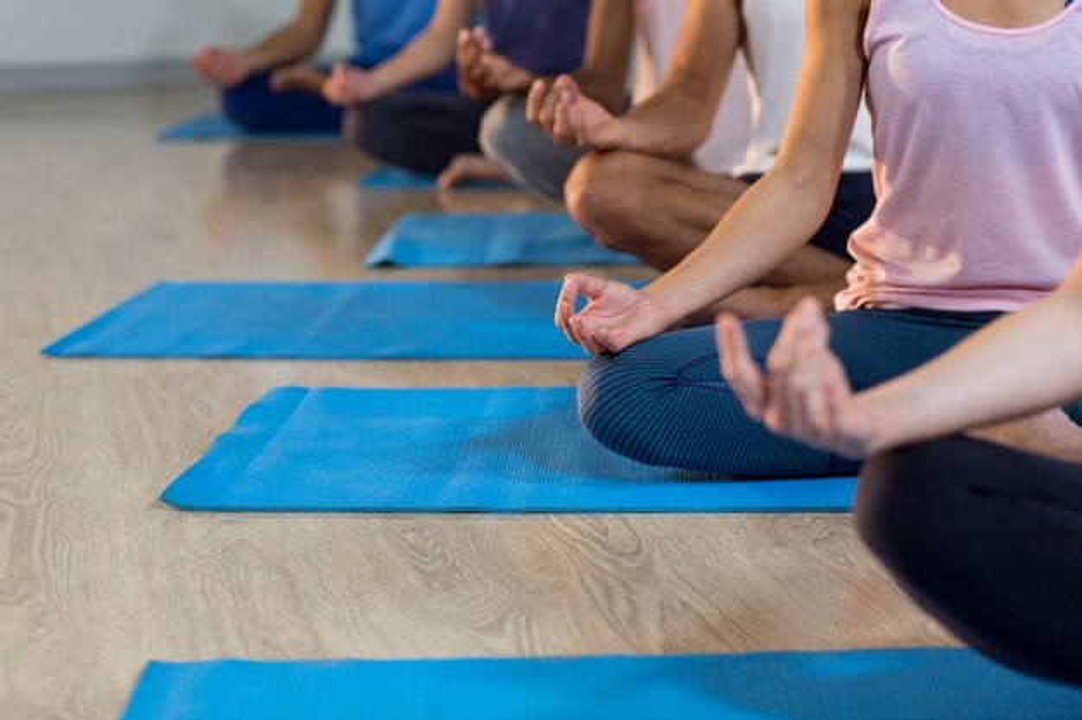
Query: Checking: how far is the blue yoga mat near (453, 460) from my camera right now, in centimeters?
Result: roughly 262.1 centimeters
